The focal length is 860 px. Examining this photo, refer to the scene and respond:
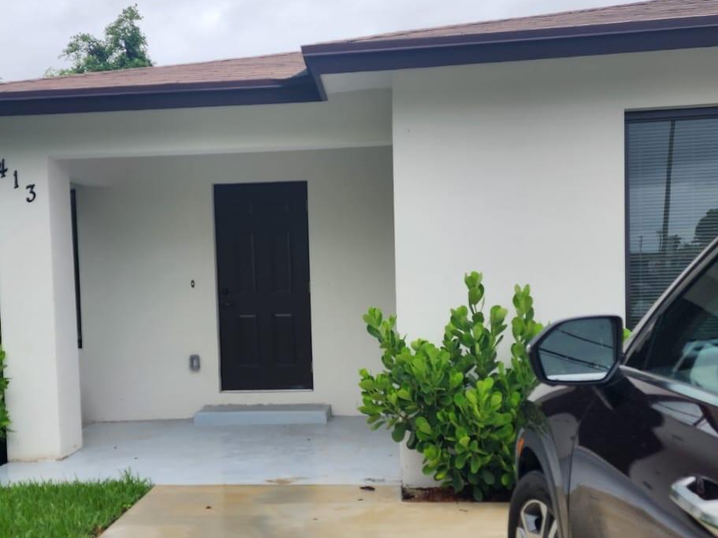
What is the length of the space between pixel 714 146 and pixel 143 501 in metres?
4.43

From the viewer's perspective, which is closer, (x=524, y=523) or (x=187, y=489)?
(x=524, y=523)

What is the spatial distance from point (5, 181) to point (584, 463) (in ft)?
19.1

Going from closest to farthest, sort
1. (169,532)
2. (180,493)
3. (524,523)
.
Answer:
1. (524,523)
2. (169,532)
3. (180,493)

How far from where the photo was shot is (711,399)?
1.78m

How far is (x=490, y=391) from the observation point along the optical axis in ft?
17.9

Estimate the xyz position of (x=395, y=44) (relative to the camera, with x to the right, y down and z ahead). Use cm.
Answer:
(22, -142, 559)

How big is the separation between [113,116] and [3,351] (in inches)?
82.2

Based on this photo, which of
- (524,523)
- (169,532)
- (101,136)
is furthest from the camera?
(101,136)

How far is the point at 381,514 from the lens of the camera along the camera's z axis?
5.18 m

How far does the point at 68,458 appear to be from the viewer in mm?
6927

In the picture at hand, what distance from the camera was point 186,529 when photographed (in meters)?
4.82

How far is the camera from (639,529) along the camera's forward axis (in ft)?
5.89

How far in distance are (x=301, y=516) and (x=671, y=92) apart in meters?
3.65

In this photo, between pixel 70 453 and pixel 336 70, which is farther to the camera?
pixel 70 453

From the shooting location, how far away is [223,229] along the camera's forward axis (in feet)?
28.8

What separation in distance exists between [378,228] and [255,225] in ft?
4.11

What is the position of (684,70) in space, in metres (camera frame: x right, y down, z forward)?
(2.11, -1.28, 5.89)

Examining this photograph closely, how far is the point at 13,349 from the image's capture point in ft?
22.3

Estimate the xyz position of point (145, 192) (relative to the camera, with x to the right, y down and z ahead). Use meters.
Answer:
(-2.20, -0.78, 8.75)

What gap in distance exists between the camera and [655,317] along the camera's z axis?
2260 mm

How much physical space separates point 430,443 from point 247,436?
2703mm
